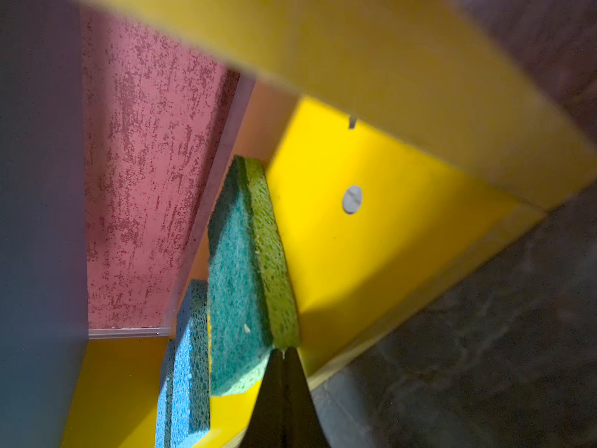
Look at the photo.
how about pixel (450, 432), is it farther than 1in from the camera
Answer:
yes
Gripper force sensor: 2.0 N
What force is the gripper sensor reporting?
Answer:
The gripper sensor is reporting a force of 2.0 N.
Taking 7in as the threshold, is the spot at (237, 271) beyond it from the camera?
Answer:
no
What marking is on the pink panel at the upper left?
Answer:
dark reddish speckles and streaks
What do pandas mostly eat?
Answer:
Pandas mostly eat bamboo.
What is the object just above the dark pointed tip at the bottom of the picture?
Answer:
a sponge
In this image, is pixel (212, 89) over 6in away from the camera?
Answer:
yes
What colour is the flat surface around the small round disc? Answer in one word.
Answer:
Yellow
